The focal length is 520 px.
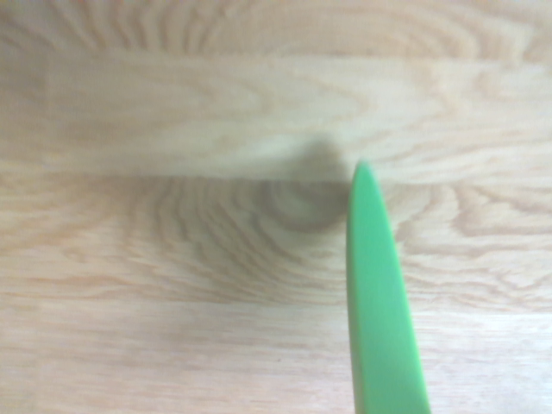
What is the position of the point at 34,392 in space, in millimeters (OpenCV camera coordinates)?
(-96, 75, 208)

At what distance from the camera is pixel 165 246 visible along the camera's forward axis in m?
0.210

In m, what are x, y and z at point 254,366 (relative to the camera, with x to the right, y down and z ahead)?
(-0.009, 0.066, 0.209)

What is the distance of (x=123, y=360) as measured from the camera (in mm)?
209

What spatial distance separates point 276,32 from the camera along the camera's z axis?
0.695 feet

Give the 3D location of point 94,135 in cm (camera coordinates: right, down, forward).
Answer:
(-7.3, -2.7, 21.1)

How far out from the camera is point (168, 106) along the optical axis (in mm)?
211

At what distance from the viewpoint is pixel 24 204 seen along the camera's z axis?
0.210 metres

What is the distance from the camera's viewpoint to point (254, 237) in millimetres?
210

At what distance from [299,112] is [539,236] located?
0.354ft

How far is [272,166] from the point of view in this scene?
0.211 meters

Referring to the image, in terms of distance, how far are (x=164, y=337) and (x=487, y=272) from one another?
0.432 ft

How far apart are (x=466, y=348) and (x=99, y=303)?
147mm

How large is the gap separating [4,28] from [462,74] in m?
0.185

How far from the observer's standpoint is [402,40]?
21.2cm

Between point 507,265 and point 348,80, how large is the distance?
9.8cm

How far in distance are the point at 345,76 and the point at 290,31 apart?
29mm

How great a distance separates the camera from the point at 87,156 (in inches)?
8.29
